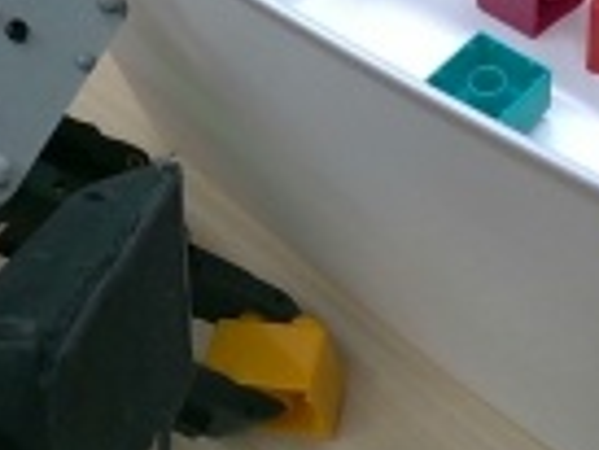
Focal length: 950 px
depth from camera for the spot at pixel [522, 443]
26.9 centimeters
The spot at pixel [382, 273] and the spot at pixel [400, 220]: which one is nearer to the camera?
the spot at pixel [400, 220]
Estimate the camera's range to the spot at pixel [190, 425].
26.1 centimeters
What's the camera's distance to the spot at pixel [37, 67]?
19.5 centimeters
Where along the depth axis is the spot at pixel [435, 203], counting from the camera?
18.6 centimeters
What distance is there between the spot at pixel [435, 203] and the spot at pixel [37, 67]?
8.4 centimeters
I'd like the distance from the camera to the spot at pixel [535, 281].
17.9 centimeters
